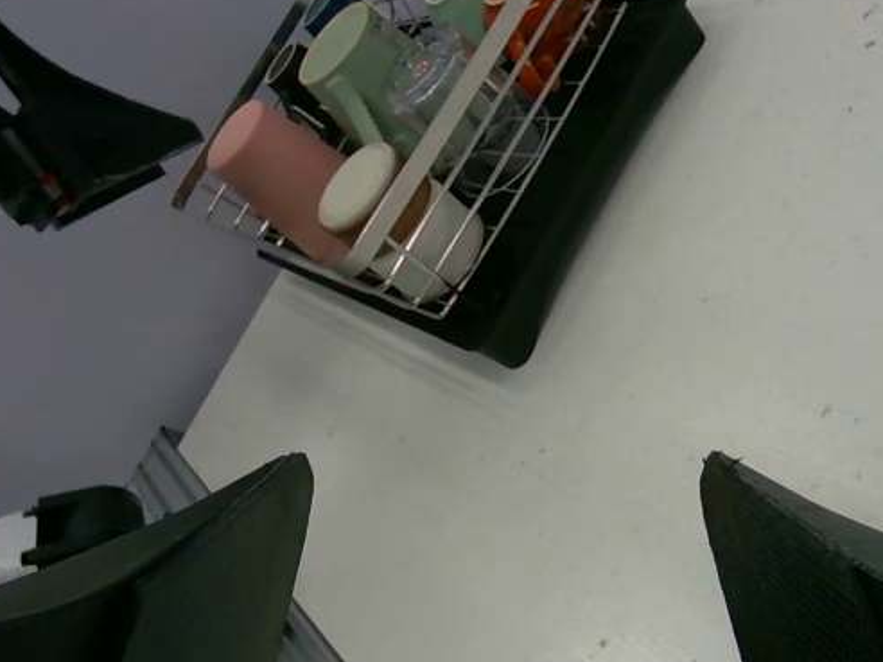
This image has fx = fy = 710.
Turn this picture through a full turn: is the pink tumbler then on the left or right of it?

Left.

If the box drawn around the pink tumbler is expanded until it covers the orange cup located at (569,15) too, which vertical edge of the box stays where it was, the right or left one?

Left.

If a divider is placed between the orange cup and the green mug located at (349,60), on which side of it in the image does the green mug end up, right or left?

Left.

